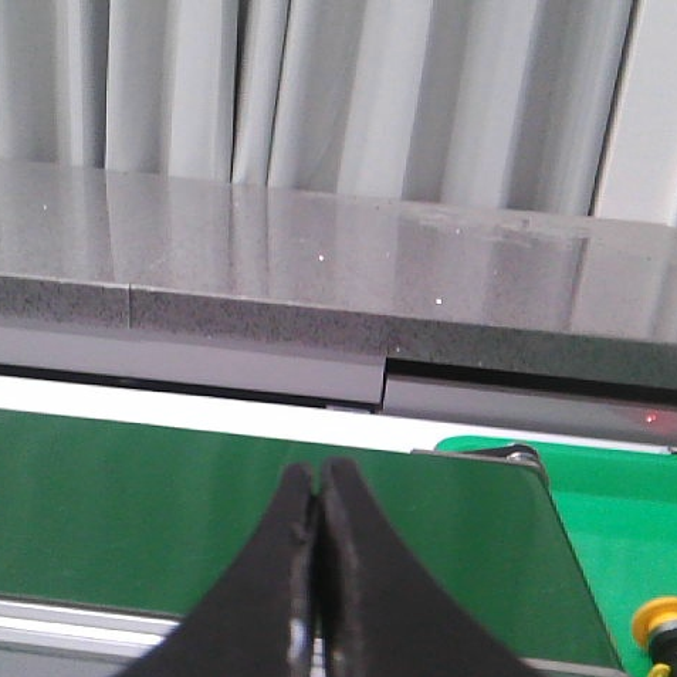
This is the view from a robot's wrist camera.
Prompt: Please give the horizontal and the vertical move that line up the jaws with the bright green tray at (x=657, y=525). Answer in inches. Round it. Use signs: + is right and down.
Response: [9, 9]

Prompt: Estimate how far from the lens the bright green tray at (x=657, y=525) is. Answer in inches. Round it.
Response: 19

